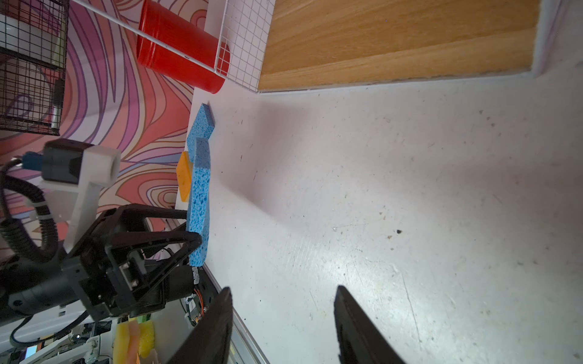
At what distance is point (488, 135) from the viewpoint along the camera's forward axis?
140mm

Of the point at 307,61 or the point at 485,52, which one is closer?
the point at 485,52

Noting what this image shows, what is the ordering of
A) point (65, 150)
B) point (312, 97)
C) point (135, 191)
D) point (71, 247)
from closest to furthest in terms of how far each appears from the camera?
point (65, 150) → point (71, 247) → point (312, 97) → point (135, 191)

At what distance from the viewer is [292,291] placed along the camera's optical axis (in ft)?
0.848

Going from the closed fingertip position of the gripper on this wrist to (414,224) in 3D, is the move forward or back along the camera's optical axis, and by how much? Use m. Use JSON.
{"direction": "forward", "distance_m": 0.073}

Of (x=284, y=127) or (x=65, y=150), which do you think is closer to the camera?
(x=65, y=150)

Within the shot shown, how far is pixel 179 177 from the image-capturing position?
0.560 meters

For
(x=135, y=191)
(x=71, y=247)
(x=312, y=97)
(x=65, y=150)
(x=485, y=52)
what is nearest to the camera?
(x=485, y=52)

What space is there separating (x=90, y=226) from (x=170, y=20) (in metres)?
0.348

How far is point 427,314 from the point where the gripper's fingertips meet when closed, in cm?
13.9

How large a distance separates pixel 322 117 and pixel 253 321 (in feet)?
0.964

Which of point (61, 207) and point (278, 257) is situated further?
point (278, 257)

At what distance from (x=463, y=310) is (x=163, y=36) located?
0.513 m

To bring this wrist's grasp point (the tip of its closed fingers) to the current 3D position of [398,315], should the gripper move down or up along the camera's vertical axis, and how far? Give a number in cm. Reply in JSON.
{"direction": "down", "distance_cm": 5.5}

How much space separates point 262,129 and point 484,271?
29.1cm

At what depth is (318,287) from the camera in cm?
23.0

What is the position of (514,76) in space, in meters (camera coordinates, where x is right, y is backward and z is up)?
(0.153, -0.133, 0.064)

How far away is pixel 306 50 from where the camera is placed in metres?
0.255

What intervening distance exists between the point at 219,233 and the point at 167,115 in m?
0.417

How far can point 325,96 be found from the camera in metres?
0.245

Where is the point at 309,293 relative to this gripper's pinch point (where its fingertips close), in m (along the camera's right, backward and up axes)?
(0.036, -0.144, -0.073)

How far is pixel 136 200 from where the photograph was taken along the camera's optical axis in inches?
24.82

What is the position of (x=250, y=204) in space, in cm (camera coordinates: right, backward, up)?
(-5.0, -34.1, -3.6)

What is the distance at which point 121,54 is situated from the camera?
52.5 centimetres

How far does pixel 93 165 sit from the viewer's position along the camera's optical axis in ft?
0.591

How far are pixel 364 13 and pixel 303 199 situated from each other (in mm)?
193

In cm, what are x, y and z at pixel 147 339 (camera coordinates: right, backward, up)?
(-41.9, -64.5, -46.9)
